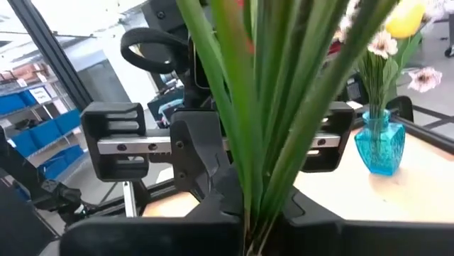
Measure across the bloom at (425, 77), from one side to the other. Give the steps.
Real span ≈ 3.1 cm
Edges: (425, 67), (425, 92)
Span in pixels = 92 - 67 = 25 px
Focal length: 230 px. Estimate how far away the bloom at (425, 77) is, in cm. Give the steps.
Depth = focal length · real span / span in pixels = 230 · 3.1 / 25 = 28.5 cm
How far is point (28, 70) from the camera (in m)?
3.441
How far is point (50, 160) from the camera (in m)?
3.612
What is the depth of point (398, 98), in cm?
62.3
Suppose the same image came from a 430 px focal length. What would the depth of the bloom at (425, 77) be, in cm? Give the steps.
Depth = focal length · real span / span in pixels = 430 · 3.1 / 25 = 53.3 cm
